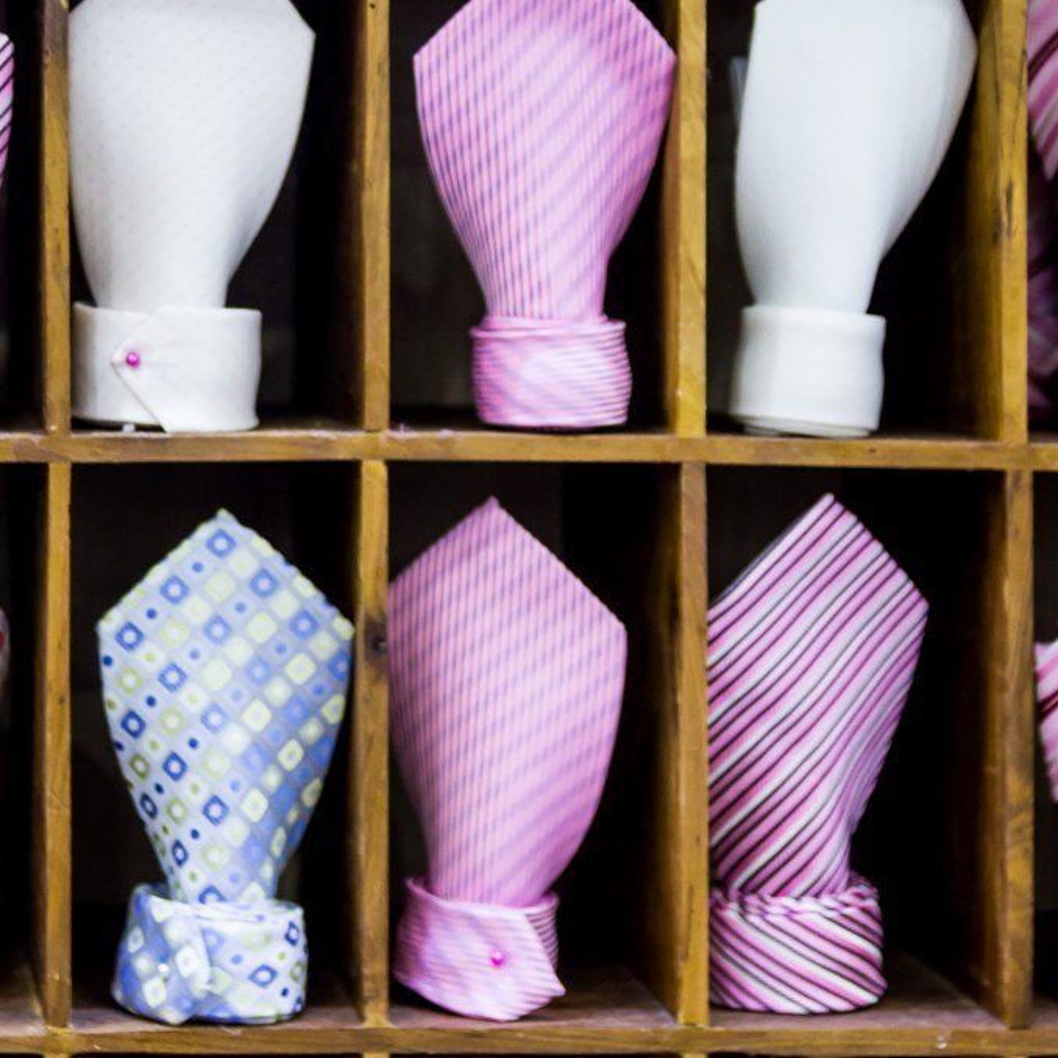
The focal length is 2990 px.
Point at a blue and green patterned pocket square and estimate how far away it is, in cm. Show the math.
Position in the image: (220, 766)
Edges: (213, 1019), (228, 515)
Apparent span = √((228 - 213)² + (1019 - 515)²) = 504 px
Real span ≈ 17.0 cm
Depth = focal length × real span / apparent span = 2990 × 17.0 / 504 = 100.9 cm
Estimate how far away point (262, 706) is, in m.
1.010
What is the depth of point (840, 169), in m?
1.029
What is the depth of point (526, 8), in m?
1.010
